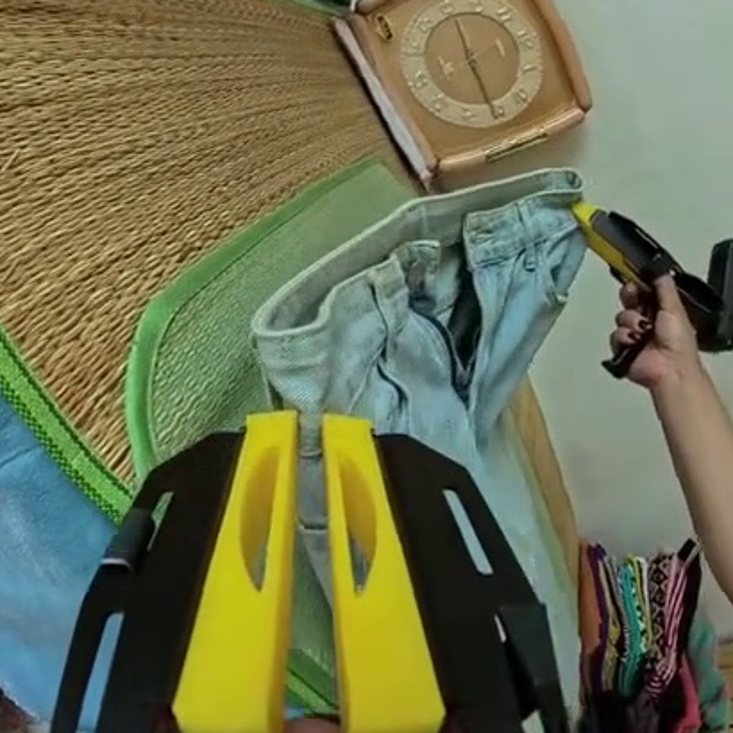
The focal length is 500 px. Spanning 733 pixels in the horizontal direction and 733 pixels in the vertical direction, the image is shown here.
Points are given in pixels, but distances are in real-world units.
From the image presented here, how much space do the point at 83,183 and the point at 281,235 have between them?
0.721 feet

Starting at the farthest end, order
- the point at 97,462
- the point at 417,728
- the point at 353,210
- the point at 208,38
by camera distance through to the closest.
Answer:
1. the point at 353,210
2. the point at 208,38
3. the point at 97,462
4. the point at 417,728

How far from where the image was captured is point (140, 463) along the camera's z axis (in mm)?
238

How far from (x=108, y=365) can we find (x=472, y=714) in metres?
0.25

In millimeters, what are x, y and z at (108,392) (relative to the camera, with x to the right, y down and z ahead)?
(-136, 11, 245)

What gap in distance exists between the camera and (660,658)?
1.18 meters

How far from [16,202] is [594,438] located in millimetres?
1628

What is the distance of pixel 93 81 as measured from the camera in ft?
1.00

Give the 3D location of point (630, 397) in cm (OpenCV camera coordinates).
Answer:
(79.7, 7.4, 141.7)

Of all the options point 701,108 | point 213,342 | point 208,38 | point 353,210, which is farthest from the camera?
point 701,108

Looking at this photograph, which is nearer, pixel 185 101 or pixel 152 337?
pixel 152 337

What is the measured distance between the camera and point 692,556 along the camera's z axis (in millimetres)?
1398

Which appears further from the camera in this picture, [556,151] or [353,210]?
[556,151]

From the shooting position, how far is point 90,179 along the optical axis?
279mm

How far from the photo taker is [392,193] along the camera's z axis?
85.8 cm

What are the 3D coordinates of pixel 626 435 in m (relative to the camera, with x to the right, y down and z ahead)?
(0.833, 0.196, 1.490)

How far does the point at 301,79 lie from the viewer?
0.68 metres

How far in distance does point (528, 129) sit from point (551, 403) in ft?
2.64

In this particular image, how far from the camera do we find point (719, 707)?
51.57 inches

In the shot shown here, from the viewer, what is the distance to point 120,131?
0.32 meters

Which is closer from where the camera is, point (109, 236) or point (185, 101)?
point (109, 236)

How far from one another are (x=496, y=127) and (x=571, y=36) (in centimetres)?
29.4

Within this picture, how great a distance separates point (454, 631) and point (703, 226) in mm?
1410
